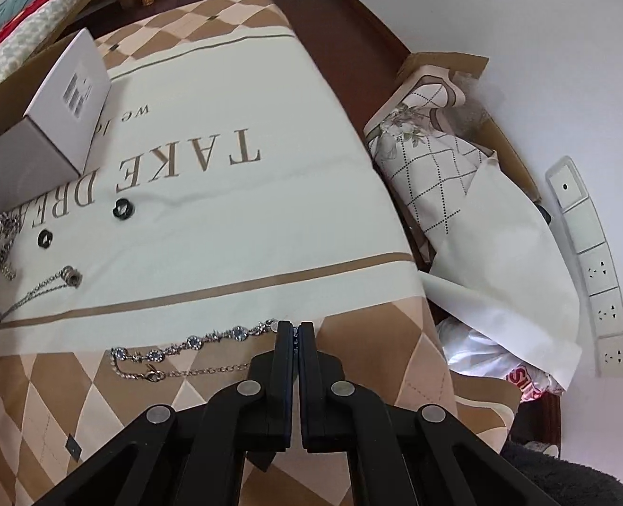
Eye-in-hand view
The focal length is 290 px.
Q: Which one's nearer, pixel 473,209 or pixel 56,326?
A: Pixel 473,209 and pixel 56,326 differ in depth, and the closer of them is pixel 56,326.
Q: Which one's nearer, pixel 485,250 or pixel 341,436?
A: Pixel 485,250 and pixel 341,436 differ in depth, and the closer of them is pixel 341,436.
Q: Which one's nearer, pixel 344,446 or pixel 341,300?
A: Pixel 344,446 and pixel 341,300 differ in depth, and the closer of them is pixel 344,446.
